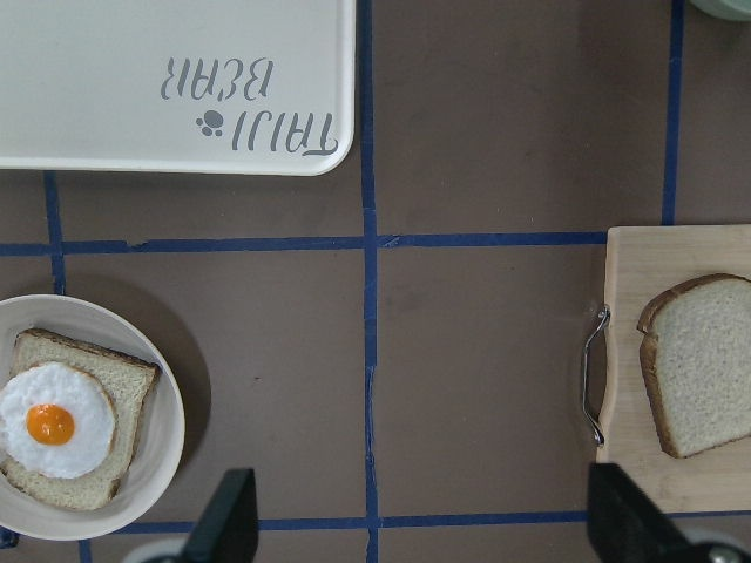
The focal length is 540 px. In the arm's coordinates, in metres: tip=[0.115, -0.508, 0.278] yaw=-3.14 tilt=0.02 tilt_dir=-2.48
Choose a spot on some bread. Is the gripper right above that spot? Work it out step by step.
Bread: at (695, 352)
Where the gripper would land: (388, 326)
Gap right in the picture ≈ 0.239 m
Gap up in the picture ≈ -0.022 m
Picture right, in the arm's axes = (cos(yaw), sin(yaw)) = (cos(-3.14), sin(-3.14)) = (-1.000, -0.002)
Picture up, in the arm's axes = (-sin(yaw), cos(yaw)) = (0.002, -1.000)
Move = gap right * picture right + gap up * picture up = 0.239 * (-1.000, -0.002) + (-0.022) * (0.002, -1.000) = (-0.239, 0.022) m
Goal = tip + move = (0.115, -0.508) + (-0.239, 0.022) = (-0.124, -0.486) m
Length of the move = sqrt((-0.239)^2 + 0.022^2) = 0.240 m
Lined up (within 0.02 m)? 0.240 >= 0.02, so no
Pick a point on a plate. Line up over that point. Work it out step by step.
Plate: at (79, 319)
Where the gripper would land: (388, 326)
Gap right in the picture ≈ -0.240 m
Gap up in the picture ≈ 0.011 m
Picture right, in the arm's axes = (cos(yaw), sin(yaw)) = (cos(-3.14), sin(-3.14)) = (-1.000, -0.002)
Picture up, in the arm's axes = (-sin(yaw), cos(yaw)) = (0.002, -1.000)
Move = gap right * picture right + gap up * picture up = -0.240 * (-1.000, -0.002) + 0.011 * (0.002, -1.000) = (0.240, -0.011) m
Goal = tip + move = (0.115, -0.508) + (0.240, -0.011) = (0.355, -0.519) m
Length of the move = sqrt(0.240^2 + (-0.011)^2) = 0.240 m
Lined up already (within 0.02 m)? 0.240 >= 0.02, so no
